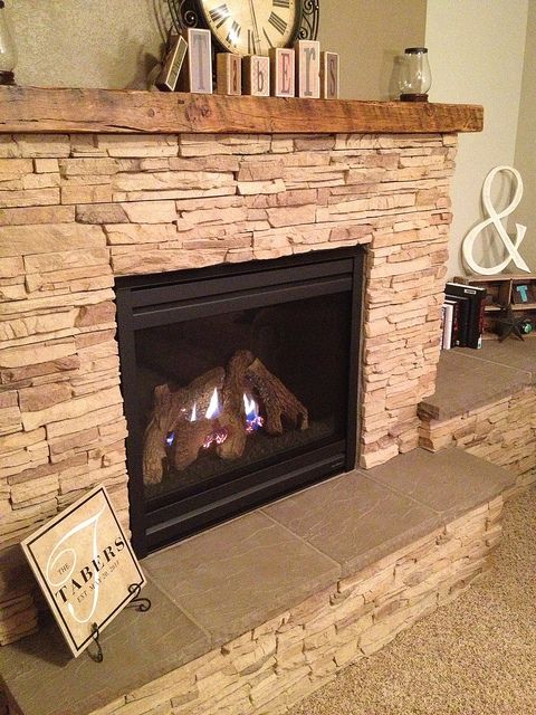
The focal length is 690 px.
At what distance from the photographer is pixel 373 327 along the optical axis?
2.12 metres

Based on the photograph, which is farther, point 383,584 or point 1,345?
point 383,584

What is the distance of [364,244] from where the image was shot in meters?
2.05

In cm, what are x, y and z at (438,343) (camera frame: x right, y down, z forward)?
(58, -5, 235)

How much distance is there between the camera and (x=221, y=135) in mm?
1590

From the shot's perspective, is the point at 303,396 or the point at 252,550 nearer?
the point at 252,550

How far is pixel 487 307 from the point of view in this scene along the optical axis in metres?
3.04

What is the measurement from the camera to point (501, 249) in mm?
3275

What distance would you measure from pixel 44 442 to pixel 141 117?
2.37 feet

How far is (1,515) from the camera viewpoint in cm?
146

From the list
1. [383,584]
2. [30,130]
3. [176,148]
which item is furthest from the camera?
[383,584]

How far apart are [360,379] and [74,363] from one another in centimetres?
98

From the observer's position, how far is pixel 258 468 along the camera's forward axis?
201cm

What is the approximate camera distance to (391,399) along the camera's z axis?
2244mm

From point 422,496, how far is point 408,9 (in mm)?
1583

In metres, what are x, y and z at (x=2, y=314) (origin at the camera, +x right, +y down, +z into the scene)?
(-0.53, -0.09, 1.37)

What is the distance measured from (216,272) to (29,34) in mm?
664

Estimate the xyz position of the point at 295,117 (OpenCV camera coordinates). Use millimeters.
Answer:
(67, -583, 1673)

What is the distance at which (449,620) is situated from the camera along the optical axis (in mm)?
2061

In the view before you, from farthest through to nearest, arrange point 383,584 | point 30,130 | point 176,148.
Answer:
point 383,584 > point 176,148 > point 30,130

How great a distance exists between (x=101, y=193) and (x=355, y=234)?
0.80 meters

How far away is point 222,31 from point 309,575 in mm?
1382

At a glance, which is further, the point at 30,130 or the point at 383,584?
the point at 383,584
